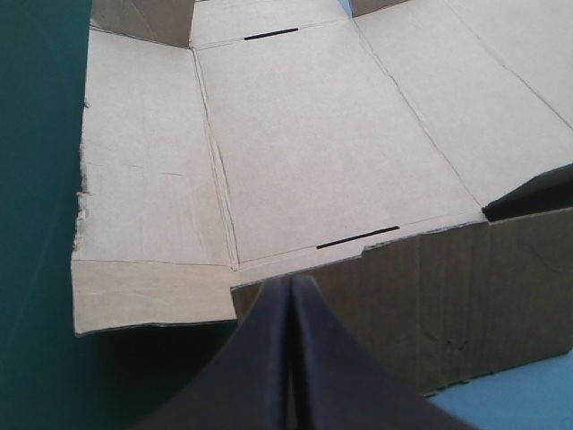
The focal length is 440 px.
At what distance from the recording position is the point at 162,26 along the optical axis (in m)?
0.461

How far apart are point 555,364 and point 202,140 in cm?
28.7

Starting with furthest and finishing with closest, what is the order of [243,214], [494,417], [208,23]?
[208,23]
[243,214]
[494,417]

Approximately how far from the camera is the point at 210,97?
16.12 inches

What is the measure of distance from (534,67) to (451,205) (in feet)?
0.610

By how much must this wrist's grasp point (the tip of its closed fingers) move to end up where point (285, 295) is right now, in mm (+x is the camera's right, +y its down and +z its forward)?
(-1, -8, -17)

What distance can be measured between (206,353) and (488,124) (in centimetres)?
27.8

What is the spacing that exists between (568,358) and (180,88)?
14.20 inches

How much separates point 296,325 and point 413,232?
0.226m

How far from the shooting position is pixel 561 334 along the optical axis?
0.234m

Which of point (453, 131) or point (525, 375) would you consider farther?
point (453, 131)

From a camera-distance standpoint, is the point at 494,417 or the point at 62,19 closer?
the point at 494,417

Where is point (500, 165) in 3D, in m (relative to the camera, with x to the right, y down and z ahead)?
(0.163, -0.021, 0.334)

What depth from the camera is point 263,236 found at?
30.7 cm

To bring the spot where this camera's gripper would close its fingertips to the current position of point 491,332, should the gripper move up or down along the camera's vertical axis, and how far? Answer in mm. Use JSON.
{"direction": "down", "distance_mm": 40}

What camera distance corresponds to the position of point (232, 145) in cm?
36.7

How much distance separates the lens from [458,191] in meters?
0.321

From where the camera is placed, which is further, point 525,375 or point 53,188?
point 53,188

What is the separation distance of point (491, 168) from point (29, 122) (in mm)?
393

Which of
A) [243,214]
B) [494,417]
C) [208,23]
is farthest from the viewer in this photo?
[208,23]

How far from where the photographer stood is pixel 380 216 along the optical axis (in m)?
0.312

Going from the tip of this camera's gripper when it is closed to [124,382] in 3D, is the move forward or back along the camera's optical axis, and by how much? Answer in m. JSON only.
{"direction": "forward", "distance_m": 0.131}

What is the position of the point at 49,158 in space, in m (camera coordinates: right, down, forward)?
(-0.194, -0.029, 0.371)

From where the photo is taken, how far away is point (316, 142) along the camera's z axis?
0.364m

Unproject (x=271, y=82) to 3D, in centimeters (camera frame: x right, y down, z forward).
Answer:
(-1.1, -10.4, 41.8)

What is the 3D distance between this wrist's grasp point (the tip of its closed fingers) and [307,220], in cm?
19.5

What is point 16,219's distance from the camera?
1.090 feet
